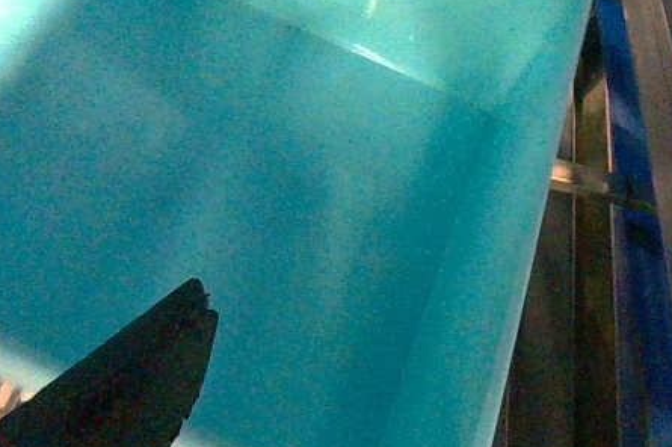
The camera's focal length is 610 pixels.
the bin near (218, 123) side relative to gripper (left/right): left
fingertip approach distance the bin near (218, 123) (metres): 0.194
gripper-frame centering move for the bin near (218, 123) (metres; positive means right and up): (-0.108, -0.066)
